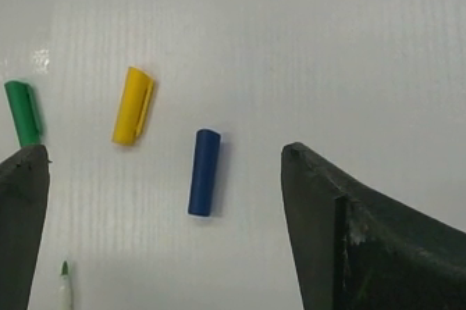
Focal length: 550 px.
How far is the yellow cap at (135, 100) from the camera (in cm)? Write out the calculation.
True size ≈ 4.0 cm
Opposite edges: (125, 145), (142, 71)
Apparent size = √((142 − 125)² + (145 − 71)²) = 76 px
Depth = focal length × true size ÷ apparent size = 550 × 4.0 ÷ 76 = 28.9 cm
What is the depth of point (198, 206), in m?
0.262
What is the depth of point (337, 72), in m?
0.262
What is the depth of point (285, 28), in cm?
27.6
